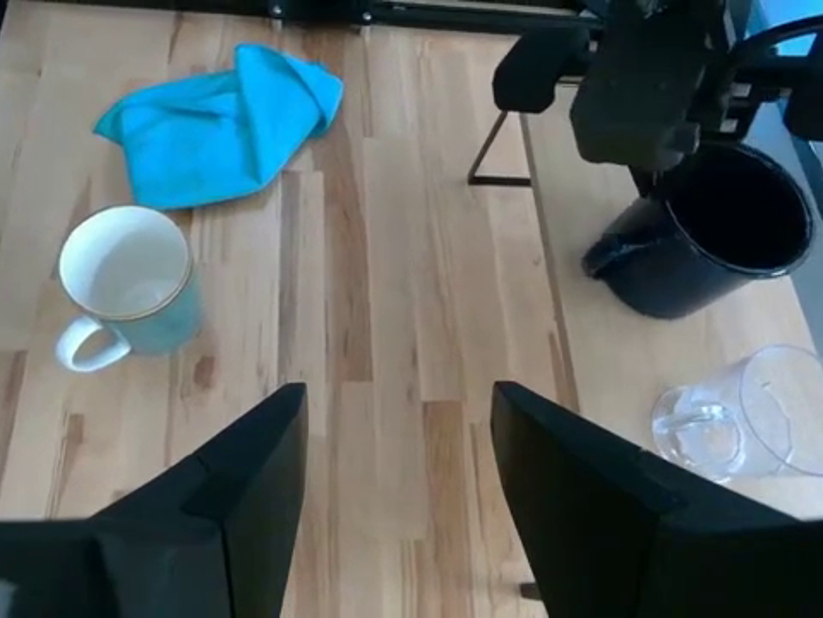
Query: If I drag the handle seen at (86, 325) straight away from the black mug seen at (714, 232), which way does it move in the image, left or right?
Result: left
Query: Turned a quarter turn clockwise, would the handle seen at (86, 325) sit above the black mug seen at (714, 232) in the picture?
Result: yes
Query: Pushing the teal cloth seen at (211, 129) rightward: does that bring it nearer the image centre?
Result: yes
Query: Viewed in portrait after a clockwise quarter-turn, does the teal cloth seen at (211, 129) lie toward the top or bottom?
Result: top
Query: With y growing downward, would a filter keeping objects whose y is greater than the y of the black mug seen at (714, 232) keep the handle seen at (86, 325)?
Result: yes
